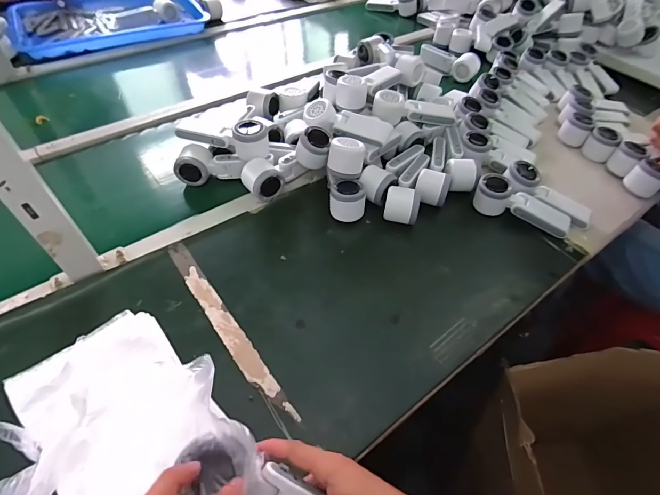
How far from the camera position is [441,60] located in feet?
3.271

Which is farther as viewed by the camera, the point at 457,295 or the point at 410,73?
the point at 410,73

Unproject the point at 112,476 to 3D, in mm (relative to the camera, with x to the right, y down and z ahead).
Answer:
(-201, 212, 367)

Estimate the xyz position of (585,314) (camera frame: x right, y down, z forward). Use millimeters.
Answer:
(703, 185, 1021)

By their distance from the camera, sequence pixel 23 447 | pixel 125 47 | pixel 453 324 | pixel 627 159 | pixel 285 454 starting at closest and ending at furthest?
pixel 285 454
pixel 23 447
pixel 453 324
pixel 627 159
pixel 125 47

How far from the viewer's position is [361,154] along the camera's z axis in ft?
2.062

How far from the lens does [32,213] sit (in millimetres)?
460

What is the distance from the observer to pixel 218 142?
2.216 feet

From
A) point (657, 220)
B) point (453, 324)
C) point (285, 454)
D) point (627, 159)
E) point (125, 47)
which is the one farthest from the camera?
point (125, 47)

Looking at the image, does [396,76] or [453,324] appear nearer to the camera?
[453,324]

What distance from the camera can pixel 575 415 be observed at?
41.92 inches

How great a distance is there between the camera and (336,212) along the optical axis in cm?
63.7

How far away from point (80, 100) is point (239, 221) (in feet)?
2.962

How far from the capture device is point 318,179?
71.2 centimetres

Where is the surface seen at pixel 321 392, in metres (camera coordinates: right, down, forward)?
(-0.010, 0.176, 0.468)

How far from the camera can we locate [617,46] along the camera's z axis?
97.1 cm

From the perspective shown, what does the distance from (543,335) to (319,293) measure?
0.944 meters

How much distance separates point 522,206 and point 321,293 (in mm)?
373

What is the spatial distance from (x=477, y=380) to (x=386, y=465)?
80.7 cm

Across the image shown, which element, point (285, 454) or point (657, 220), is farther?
point (657, 220)

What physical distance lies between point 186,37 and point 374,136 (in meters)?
0.772

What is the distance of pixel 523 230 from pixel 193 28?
1034 mm

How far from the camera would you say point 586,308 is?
39.70 inches
